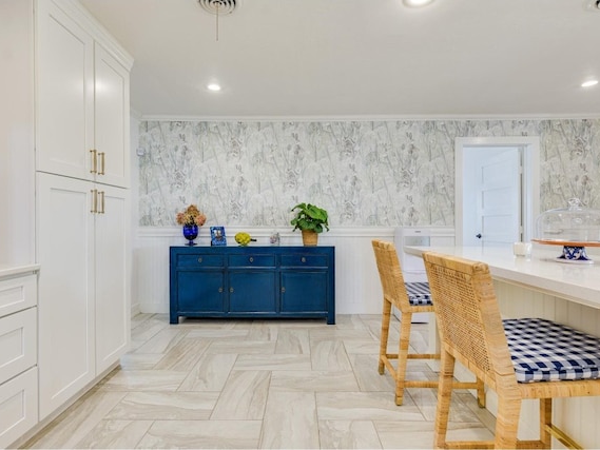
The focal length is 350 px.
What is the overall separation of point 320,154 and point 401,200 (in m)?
1.07

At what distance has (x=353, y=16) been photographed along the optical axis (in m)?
2.04

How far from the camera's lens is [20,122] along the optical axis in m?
1.53

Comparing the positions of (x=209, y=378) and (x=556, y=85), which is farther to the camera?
(x=556, y=85)

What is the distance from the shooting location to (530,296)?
1.65 meters

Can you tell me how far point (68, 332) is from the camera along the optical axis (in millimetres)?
1751

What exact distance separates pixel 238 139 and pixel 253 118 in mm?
290

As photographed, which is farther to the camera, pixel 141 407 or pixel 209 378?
pixel 209 378

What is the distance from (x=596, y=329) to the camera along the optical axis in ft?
4.24

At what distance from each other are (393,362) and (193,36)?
8.59 feet

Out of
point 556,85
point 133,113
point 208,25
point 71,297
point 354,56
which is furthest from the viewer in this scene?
point 133,113

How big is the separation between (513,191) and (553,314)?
312cm

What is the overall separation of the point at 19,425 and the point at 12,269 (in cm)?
67

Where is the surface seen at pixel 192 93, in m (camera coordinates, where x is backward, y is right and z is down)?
(-3.18, -0.99, -1.21)

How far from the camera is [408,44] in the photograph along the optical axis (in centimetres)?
237

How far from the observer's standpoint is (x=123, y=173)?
235 centimetres

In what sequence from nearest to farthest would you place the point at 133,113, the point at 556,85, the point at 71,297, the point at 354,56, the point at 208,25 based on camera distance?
the point at 71,297, the point at 208,25, the point at 354,56, the point at 556,85, the point at 133,113

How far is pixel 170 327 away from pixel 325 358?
5.43 ft

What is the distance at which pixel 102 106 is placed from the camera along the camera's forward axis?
2085mm

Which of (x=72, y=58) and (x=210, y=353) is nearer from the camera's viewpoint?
(x=72, y=58)

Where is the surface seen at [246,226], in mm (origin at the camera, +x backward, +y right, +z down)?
(-3947, -613, 12)

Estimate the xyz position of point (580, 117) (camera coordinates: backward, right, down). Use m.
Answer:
(-4.04, 3.12, -1.20)

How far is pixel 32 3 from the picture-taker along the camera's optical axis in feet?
5.03
